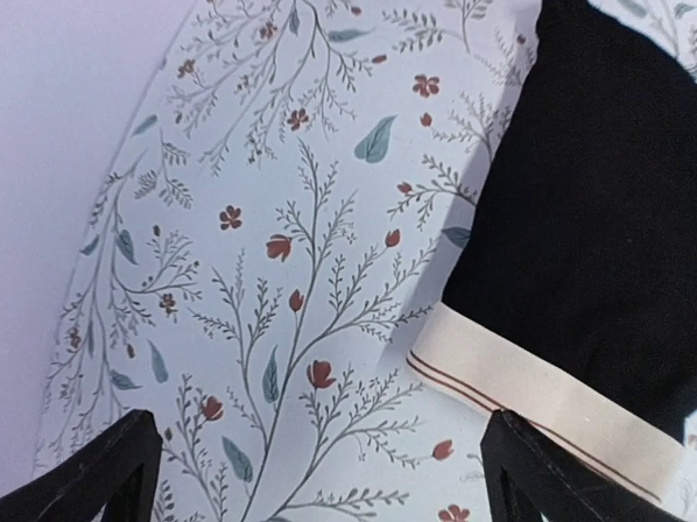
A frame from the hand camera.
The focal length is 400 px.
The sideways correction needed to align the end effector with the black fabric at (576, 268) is 4 inches right.
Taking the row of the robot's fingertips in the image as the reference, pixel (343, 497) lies below it.
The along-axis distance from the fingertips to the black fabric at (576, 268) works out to 3 inches.
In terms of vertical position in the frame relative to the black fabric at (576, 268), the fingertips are further down.
